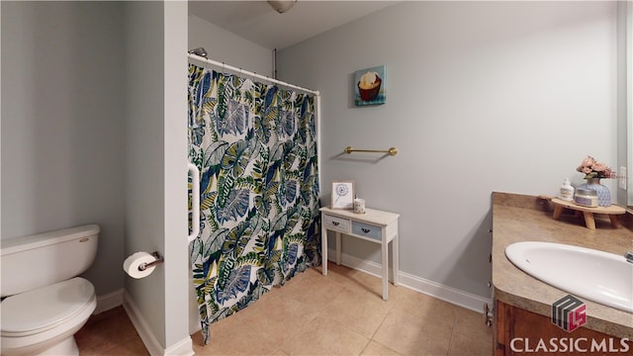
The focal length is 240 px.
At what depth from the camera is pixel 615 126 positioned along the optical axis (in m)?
1.33

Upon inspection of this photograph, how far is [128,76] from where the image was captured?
1.71m

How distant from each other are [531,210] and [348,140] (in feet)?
4.85

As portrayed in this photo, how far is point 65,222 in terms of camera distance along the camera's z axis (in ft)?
5.31

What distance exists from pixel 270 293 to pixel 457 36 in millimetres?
2510

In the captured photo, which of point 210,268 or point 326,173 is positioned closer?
point 210,268

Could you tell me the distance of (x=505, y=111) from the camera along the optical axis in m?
1.62

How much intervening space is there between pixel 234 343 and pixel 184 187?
1.03 metres

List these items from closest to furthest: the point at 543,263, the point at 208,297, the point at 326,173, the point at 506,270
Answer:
the point at 506,270 → the point at 543,263 → the point at 208,297 → the point at 326,173

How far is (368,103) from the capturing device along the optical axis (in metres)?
2.19

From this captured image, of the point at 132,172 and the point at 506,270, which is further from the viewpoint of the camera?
the point at 132,172

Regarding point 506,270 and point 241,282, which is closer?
point 506,270

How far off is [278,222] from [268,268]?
0.39 m

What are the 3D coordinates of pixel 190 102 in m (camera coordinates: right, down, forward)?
(-0.78, -0.47, 1.48)

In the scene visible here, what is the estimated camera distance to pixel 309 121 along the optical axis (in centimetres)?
244

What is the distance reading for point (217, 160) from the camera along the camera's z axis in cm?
164

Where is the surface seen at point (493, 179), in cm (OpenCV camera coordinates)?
(125, 1, 169)

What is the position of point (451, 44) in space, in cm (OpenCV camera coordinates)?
(102, -102, 180)

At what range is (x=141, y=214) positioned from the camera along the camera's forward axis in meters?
1.53

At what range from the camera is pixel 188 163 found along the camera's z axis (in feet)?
4.41

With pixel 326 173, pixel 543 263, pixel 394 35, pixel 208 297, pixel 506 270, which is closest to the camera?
pixel 506 270

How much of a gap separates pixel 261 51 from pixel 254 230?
2090 mm

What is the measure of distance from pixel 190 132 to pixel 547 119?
2.25m
